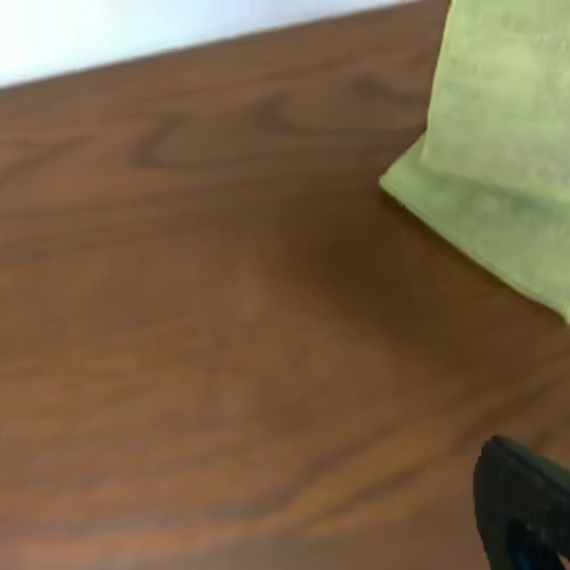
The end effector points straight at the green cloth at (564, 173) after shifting 203 mm right and 4 mm up.
